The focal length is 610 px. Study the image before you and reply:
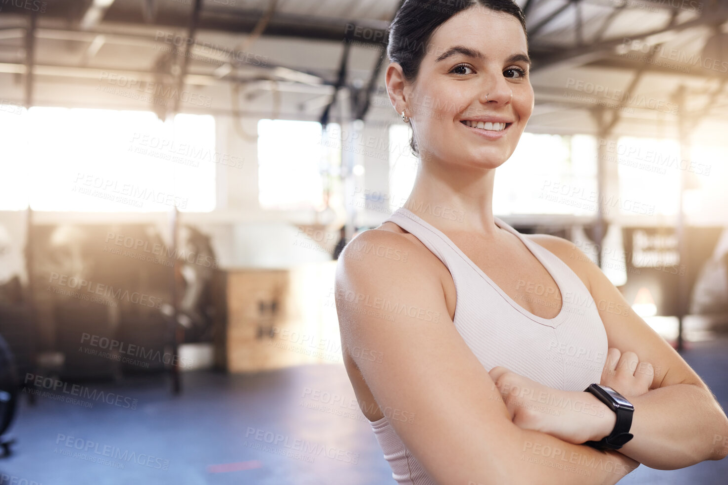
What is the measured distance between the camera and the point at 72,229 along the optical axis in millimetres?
7178

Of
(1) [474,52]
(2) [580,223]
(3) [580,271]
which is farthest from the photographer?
(2) [580,223]

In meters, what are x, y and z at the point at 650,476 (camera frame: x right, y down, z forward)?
(1.88, 1.55, 4.03)

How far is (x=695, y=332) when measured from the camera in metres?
10.2

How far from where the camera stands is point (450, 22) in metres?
1.04

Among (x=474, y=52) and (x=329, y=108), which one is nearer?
(x=474, y=52)

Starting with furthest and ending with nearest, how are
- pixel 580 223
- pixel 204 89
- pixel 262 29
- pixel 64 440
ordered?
pixel 580 223
pixel 204 89
pixel 262 29
pixel 64 440

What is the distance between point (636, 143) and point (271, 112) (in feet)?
22.2

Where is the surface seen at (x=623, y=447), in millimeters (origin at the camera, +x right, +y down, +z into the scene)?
(422, 334, 994)

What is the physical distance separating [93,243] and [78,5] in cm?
268

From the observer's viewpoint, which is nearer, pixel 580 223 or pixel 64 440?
pixel 64 440

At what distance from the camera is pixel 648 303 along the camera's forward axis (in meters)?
9.82

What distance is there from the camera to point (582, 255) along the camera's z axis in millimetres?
1365

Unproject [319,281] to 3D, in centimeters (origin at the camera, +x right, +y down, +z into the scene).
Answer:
(-54, 47, 745)

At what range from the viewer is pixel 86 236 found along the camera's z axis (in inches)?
285

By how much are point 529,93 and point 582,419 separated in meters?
0.56

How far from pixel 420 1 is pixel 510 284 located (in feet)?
1.75

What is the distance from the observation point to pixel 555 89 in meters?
8.78

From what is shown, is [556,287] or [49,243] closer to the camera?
[556,287]

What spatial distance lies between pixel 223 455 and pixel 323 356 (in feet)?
11.1

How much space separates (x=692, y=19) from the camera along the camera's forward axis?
5.80 meters

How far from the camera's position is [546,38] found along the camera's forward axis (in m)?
9.07

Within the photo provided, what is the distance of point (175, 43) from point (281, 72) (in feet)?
4.30
